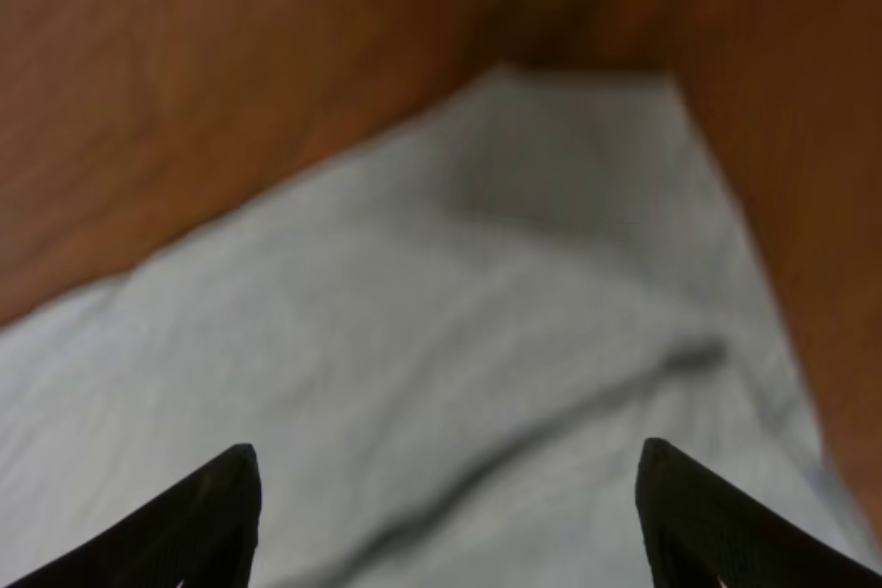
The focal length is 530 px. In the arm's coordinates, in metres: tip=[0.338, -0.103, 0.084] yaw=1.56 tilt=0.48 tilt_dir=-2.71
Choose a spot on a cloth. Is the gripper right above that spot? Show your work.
Cloth: at (466, 276)
Going straight down, the gripper lands at: (502, 392)
Error right in the image ≈ -0.012 m
Error up in the image ≈ 0.040 m
Image right, in the arm's axes = (cos(yaw), sin(yaw)) = (cos(1.56), sin(1.56)) = (0.011, 1.000)
Image up, in the arm's axes = (-sin(yaw), cos(yaw)) = (-1.000, 0.011)
Move = error right × image right + error up × image up = -0.012 × (0.011, 1.000) + 0.040 × (-1.000, 0.011) = (-0.040, -0.012) m
New position = tip + move = (0.338, -0.103) + (-0.040, -0.012) = (0.298, -0.115) m
Distance to move = √((-0.040)² + (-0.012)²) = 0.042 m
Lined up (within 0.02 m)? 0.042 ≥ 0.02, so no
